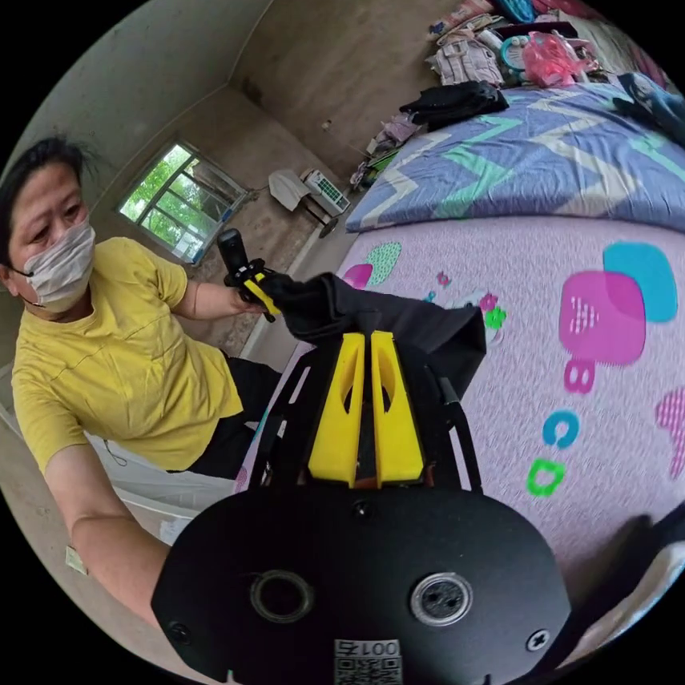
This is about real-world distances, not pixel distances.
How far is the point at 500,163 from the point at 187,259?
2.99m

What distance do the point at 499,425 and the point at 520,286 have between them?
209 millimetres

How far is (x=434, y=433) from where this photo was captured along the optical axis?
0.07 meters

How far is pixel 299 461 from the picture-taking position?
63mm

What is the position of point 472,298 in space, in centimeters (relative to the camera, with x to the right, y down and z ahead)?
(21.2, -7.2, 32.6)

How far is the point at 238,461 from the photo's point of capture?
58.0 cm

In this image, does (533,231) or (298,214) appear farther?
(298,214)

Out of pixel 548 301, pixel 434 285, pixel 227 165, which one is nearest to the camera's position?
pixel 548 301

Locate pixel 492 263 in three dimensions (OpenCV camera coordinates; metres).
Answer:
(0.257, -0.137, 0.320)

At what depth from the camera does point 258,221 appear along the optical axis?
2.61 m

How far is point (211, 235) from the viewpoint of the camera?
2343mm

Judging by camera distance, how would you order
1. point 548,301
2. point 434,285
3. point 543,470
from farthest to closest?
point 434,285
point 548,301
point 543,470

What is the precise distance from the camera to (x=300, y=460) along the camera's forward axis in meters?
0.06

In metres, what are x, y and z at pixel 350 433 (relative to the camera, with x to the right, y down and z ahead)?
(0.002, 0.029, 0.070)

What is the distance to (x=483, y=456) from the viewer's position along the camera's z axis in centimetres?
22.1

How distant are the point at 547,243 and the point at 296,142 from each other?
3.83m

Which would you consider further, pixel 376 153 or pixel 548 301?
pixel 376 153

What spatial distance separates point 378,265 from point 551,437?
507 millimetres

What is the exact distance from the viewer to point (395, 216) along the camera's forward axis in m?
0.53

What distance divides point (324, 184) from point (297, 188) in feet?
1.38

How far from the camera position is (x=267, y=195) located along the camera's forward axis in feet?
8.44

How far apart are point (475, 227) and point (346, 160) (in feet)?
11.30

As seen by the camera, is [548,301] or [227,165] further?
[227,165]
